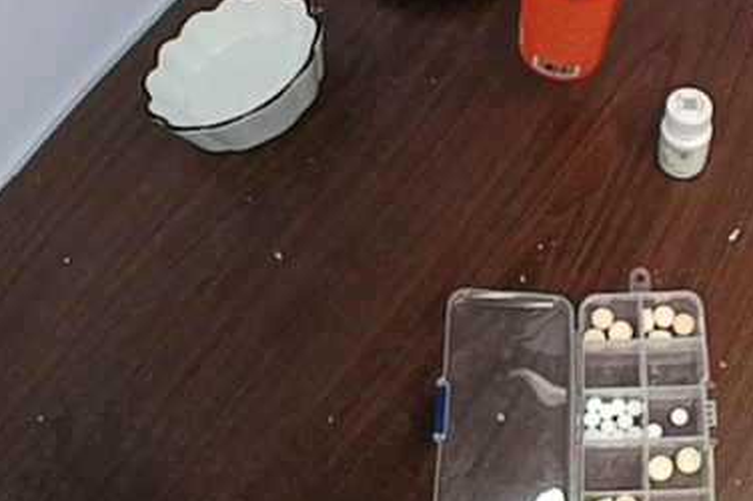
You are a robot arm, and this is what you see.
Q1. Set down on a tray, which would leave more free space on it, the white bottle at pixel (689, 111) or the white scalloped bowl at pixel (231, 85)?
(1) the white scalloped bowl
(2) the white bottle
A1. (2) the white bottle

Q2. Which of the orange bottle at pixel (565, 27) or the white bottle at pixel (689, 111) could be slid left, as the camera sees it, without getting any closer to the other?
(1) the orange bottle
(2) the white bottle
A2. (1) the orange bottle

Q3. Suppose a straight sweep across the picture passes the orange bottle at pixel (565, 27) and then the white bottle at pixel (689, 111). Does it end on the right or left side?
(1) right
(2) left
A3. (1) right

